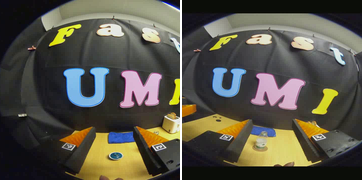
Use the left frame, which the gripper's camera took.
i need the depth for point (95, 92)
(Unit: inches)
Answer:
Its depth is about 22.4 in.
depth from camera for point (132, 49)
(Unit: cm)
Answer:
51.6 cm or so.
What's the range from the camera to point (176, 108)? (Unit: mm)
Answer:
The camera is 415 mm from point (176, 108).
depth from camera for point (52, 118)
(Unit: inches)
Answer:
It's roughly 26.7 in from the lens.
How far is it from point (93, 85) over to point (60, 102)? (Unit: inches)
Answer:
roughly 12.9 in
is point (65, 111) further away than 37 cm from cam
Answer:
yes
